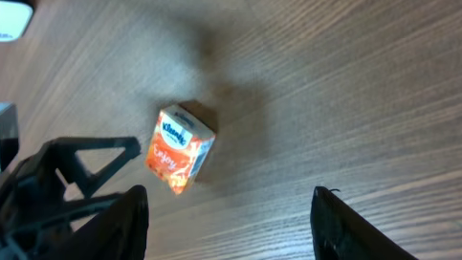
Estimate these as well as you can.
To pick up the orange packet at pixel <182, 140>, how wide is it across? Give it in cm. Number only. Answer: 5.3
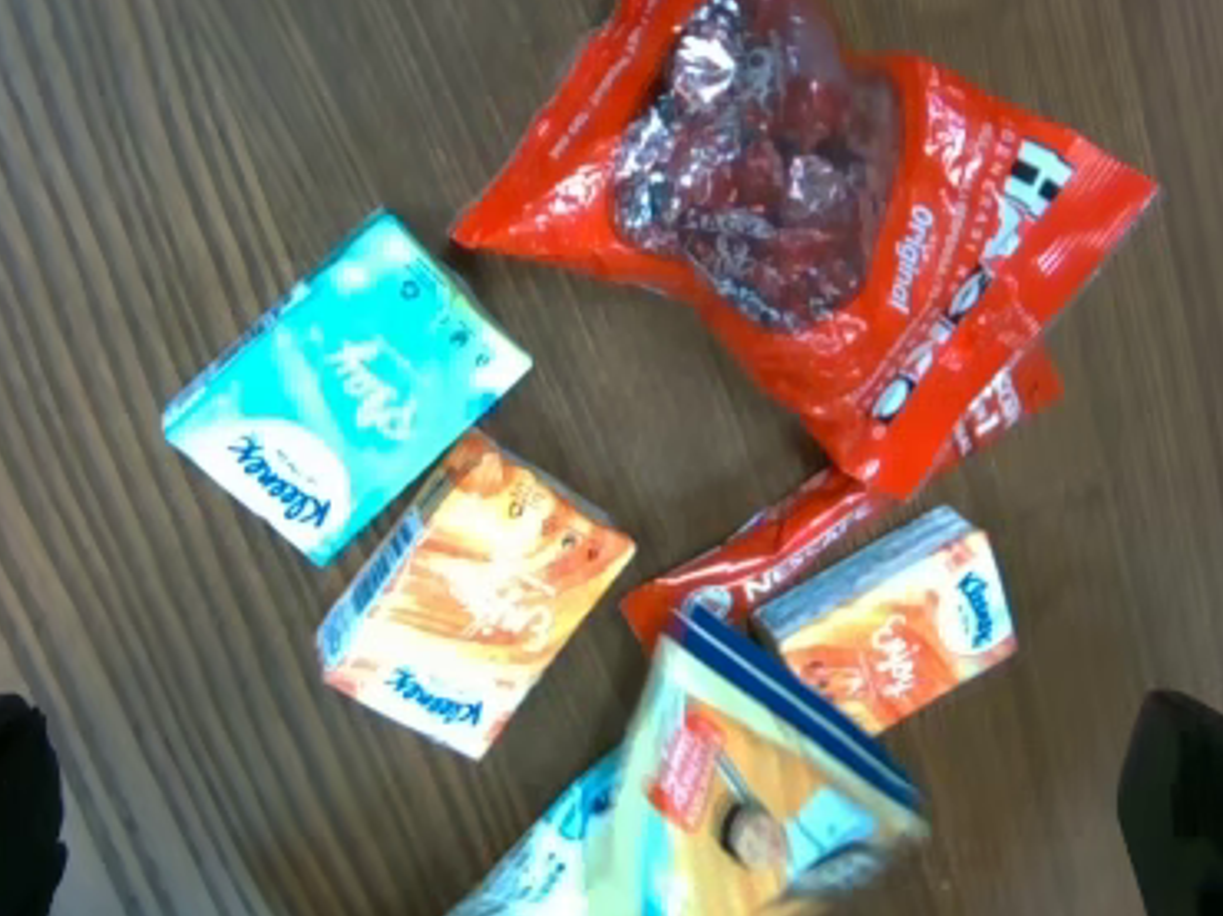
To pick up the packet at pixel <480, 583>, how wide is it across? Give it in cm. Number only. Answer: 7.4
